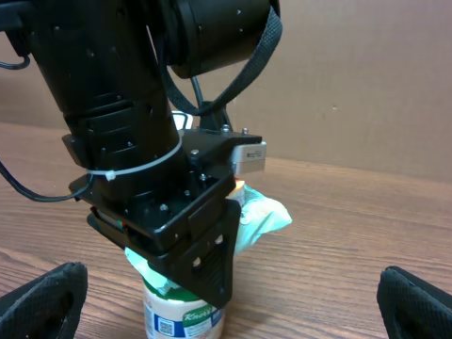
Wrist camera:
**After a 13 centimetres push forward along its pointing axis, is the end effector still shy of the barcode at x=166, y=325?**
No.

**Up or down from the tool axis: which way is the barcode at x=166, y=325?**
Down.

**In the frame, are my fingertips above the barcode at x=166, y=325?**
Yes.

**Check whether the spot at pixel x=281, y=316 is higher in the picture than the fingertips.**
No.

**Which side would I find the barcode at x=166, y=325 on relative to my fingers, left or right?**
Left.

